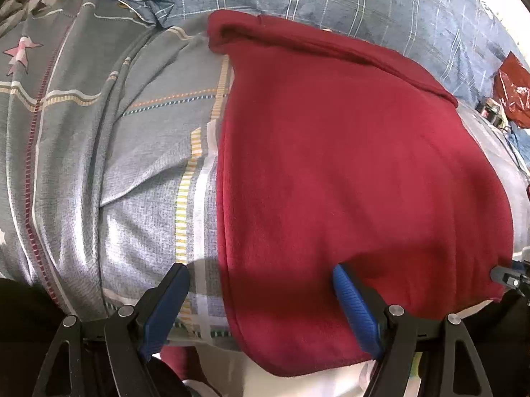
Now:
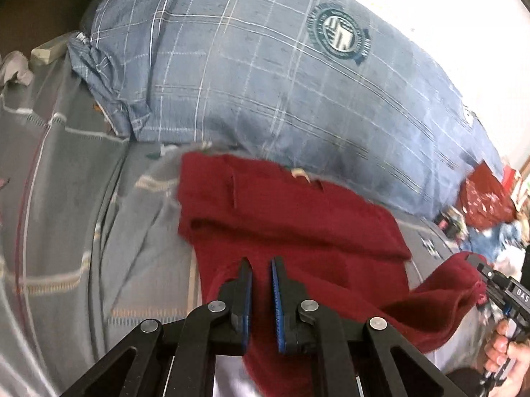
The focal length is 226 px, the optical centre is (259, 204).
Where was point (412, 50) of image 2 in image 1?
out of view
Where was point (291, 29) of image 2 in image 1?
out of view
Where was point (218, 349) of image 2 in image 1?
on the gripper
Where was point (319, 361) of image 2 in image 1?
on the gripper
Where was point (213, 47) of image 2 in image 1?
out of view
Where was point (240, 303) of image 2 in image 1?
on the gripper
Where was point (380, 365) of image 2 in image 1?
on the gripper
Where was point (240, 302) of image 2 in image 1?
on the gripper
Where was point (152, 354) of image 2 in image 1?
on the gripper
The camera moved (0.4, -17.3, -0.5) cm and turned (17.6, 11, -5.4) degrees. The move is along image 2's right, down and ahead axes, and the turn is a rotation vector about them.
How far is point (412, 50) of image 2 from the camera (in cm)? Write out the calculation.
Match in image 1: out of view, so can't triangulate
Depth ≈ 37.6 cm
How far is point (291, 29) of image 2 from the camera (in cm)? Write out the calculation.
Match in image 1: out of view, so can't triangulate
Depth ≈ 33.4 cm
